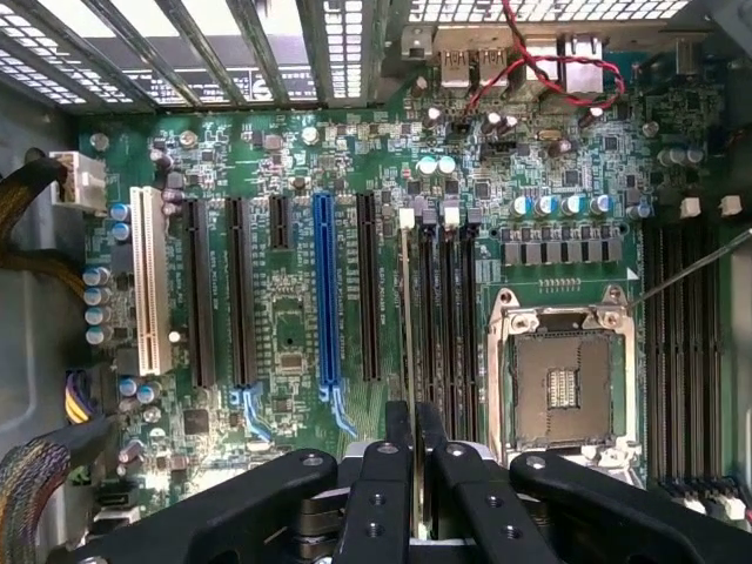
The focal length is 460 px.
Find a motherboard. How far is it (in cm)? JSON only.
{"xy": [301, 269], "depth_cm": 22.8}
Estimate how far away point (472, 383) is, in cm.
23.0
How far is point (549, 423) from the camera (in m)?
0.23
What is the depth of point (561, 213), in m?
0.23
